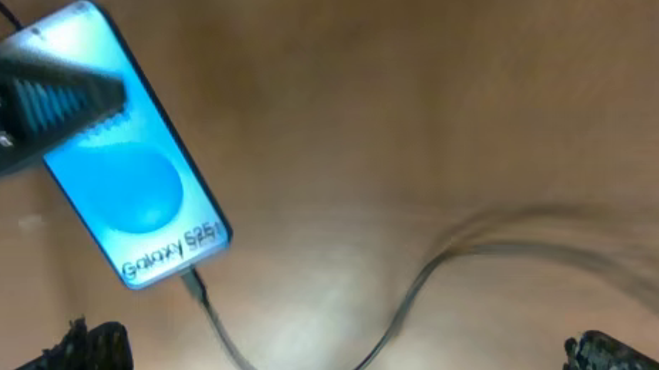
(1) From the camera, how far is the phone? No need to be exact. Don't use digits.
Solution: twenty-six centimetres
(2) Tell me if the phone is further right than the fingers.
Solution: no
